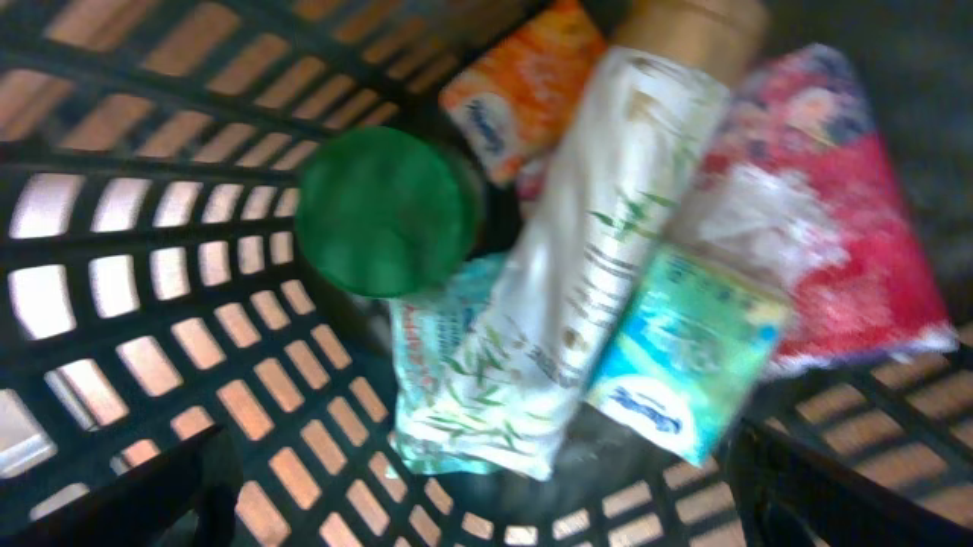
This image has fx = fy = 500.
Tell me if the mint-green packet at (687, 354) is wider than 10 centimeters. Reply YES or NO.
NO.
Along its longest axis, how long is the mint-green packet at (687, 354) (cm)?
7.2 centimeters.
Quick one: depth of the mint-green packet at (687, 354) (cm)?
18.0 centimeters.
